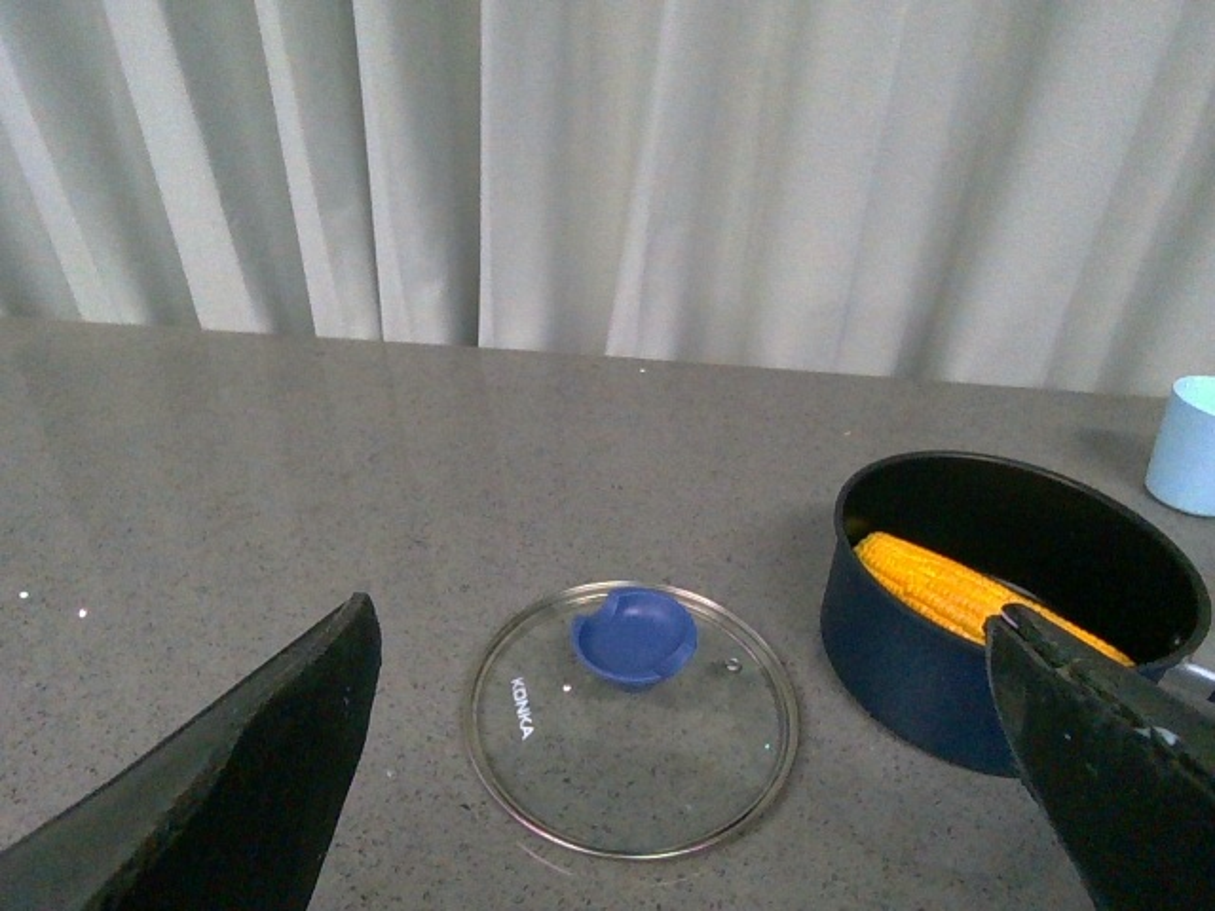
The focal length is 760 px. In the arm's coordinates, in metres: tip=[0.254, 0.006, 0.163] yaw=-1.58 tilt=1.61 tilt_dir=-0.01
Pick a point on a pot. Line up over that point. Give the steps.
Pot: at (931, 674)
Where the gripper would land: below the image
Error right in the image: about 0.144 m
Error up in the image: about 0.179 m
Image right, in the arm's axes = (cos(yaw), sin(yaw)) = (cos(-1.58), sin(-1.58)) = (-0.009, -1.000)
Image up, in the arm's axes = (-sin(yaw), cos(yaw)) = (1.000, -0.009)
Move = error right * image right + error up * image up = 0.144 * (-0.009, -1.000) + 0.179 * (1.000, -0.009) = (0.178, -0.146) m
Goal = tip + move = (0.254, 0.006) + (0.178, -0.146) = (0.432, -0.140) m
Distance to move = sqrt(0.178^2 + (-0.146)^2) = 0.230 m
Lined up before the move (within 0.02 m)? 0.230 >= 0.02, so no
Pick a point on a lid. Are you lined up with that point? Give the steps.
Lid: at (631, 720)
Where the gripper would land: below the image
Error right in the image: about 0.011 m
Error up in the image: about 0.198 m
Image right, in the arm's axes = (cos(yaw), sin(yaw)) = (cos(-1.58), sin(-1.58)) = (-0.009, -1.000)
Image up, in the arm's axes = (-sin(yaw), cos(yaw)) = (1.000, -0.009)
Move = error right * image right + error up * image up = 0.011 * (-0.009, -1.000) + 0.198 * (1.000, -0.009) = (0.198, -0.013) m
Goal = tip + move = (0.254, 0.006) + (0.198, -0.013) = (0.452, -0.007) m
Distance to move = sqrt(0.198^2 + (-0.013)^2) = 0.198 m
Lined up (within 0.02 m)? 0.198 >= 0.02, so no
